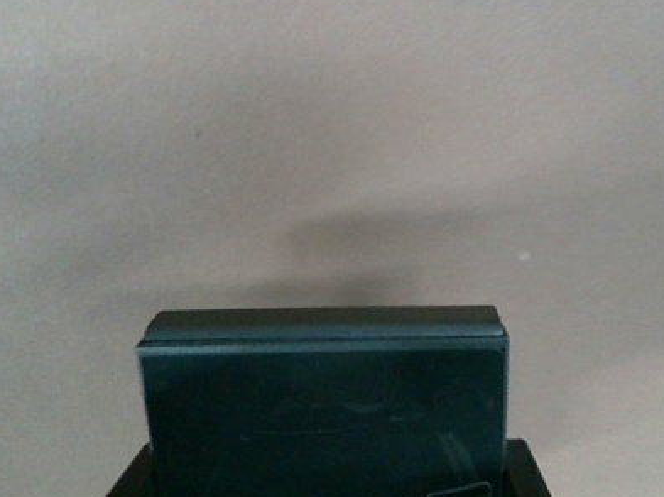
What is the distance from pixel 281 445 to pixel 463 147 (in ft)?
0.29

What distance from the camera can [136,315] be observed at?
0.19 m

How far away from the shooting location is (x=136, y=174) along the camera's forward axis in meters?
0.18

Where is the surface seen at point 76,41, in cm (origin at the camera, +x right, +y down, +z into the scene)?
(-6.3, -5.1, 16.3)

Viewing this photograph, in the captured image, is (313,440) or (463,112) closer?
(313,440)

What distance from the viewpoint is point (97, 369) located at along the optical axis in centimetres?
19.8

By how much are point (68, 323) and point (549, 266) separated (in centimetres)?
13.9

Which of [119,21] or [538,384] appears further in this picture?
[538,384]

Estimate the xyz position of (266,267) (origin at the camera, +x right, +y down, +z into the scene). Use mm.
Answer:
(-18, 5, 186)

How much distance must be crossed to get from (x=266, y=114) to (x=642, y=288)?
12.0 centimetres

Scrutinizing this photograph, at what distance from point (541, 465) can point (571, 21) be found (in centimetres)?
13.9

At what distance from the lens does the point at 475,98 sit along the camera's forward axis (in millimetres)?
167

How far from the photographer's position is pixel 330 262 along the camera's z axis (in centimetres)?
18.5

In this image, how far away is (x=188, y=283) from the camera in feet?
0.62

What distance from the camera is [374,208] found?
17.9cm

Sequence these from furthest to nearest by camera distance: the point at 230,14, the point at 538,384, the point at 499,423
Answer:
1. the point at 538,384
2. the point at 230,14
3. the point at 499,423

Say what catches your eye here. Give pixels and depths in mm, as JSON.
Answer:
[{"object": "black phone", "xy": [325, 425], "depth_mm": 131}]

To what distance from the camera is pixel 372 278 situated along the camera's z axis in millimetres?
187
